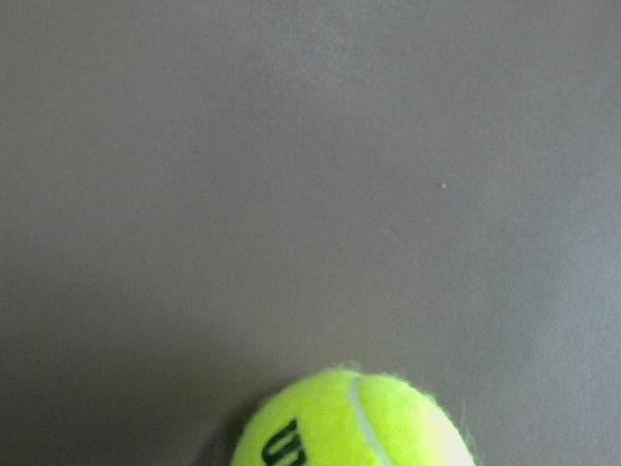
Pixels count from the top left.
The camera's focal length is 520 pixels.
Q: checking depth order, the point at <208, 250> or the point at <556, 375> nearer the camera?
A: The point at <208, 250>.
Q: Measure how far the point at <253, 435> and the point at <145, 52> are from each other. In m, please.
A: Approximately 0.114 m.
Q: Tell me the distance between the camera and the point at <211, 29>. In m, please.
A: Approximately 0.157 m.
Q: Range to the point at <258, 420>? In m, please.
A: Approximately 0.140 m.
Q: camera to the point at <253, 435> distance pls
In m, please.
A: Approximately 0.138 m.
Q: How far off is the point at <162, 212> from whoever took this picture? In m, please.
A: Approximately 0.158 m.
